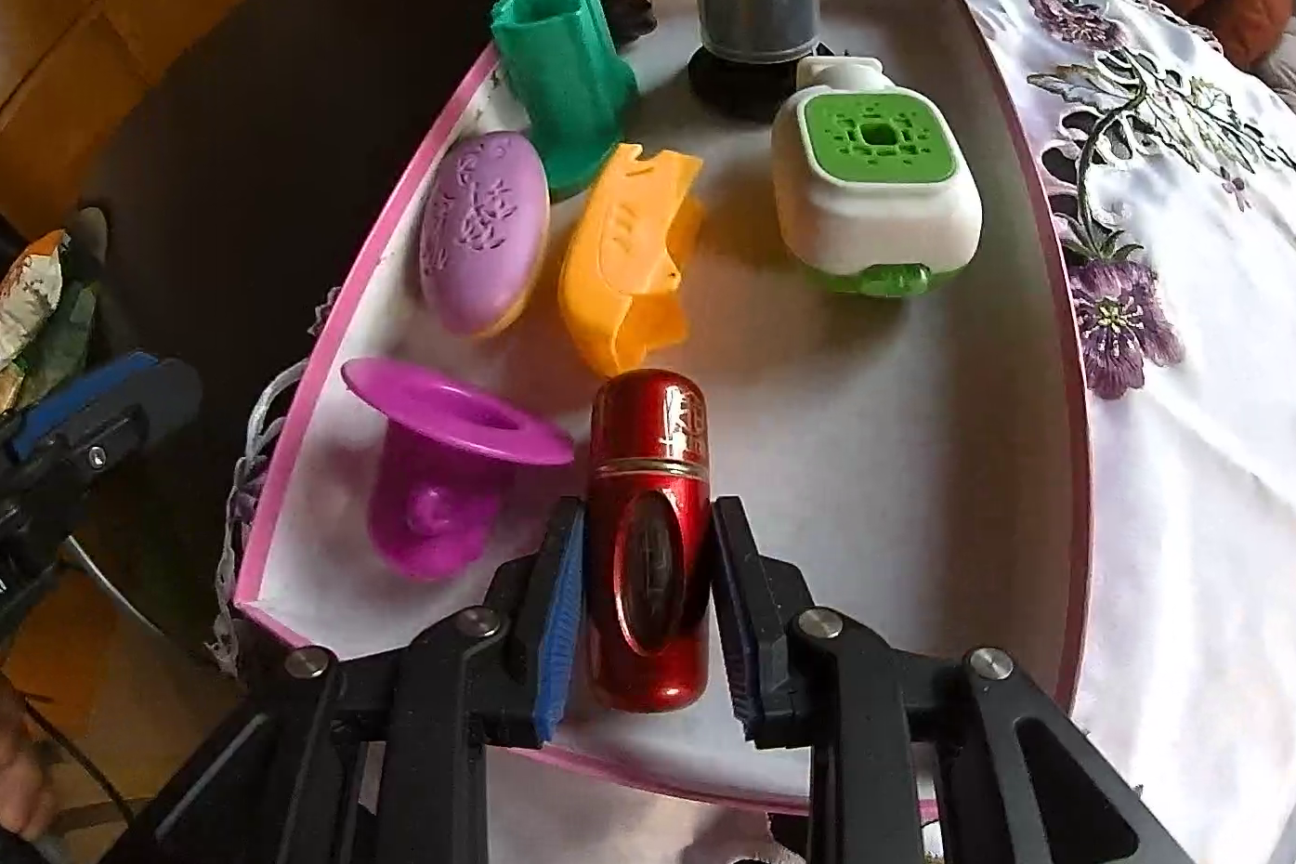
Q: State whether the tray at column 904, row 450 lies to the right or left of the red metal cylinder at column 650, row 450 as seen in the image.
A: right
Q: In the robot's view, is the red metal cylinder narrower than 1 centimetre?
A: No
